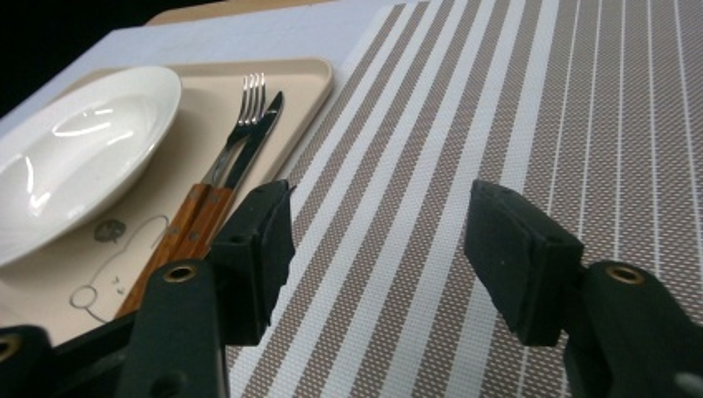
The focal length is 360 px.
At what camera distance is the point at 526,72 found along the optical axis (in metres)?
0.220

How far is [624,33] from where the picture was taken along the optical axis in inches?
8.51

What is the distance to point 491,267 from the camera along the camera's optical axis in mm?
91

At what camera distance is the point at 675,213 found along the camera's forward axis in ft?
0.479

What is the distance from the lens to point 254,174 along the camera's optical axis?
0.234m

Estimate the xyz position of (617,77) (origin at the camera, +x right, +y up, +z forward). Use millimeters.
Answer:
(149, 68, 199)

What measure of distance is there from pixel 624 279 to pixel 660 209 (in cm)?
11.3

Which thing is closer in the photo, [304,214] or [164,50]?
[304,214]

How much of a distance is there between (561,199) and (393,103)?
12.1cm

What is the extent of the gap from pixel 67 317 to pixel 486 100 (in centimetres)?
28.0

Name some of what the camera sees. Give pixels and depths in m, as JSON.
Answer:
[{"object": "striped placemat", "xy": [516, 125], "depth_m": 0.199}, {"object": "fork", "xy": [247, 108], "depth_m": 0.285}]

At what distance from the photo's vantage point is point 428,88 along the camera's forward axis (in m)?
0.240

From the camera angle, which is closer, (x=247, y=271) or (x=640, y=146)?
(x=247, y=271)

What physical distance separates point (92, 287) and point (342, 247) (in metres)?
0.160

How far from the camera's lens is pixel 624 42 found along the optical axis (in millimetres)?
213

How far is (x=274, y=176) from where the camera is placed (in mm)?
229

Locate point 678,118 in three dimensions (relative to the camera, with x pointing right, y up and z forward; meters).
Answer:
(0.158, 0.039, 0.172)

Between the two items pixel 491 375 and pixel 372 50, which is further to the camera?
pixel 372 50
